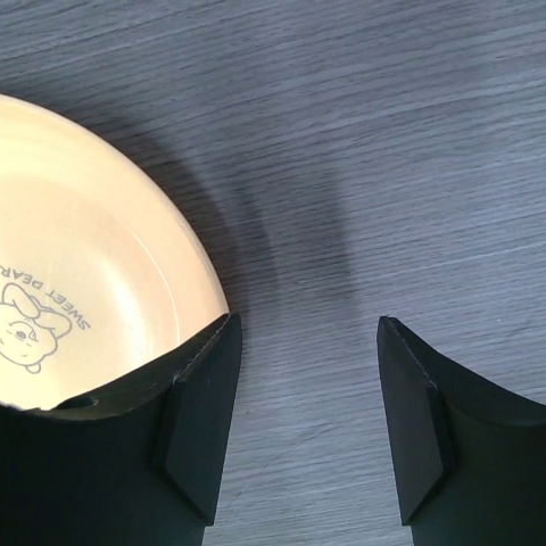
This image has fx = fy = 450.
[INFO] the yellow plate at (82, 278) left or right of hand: Left.
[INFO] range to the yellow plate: 190 millimeters.
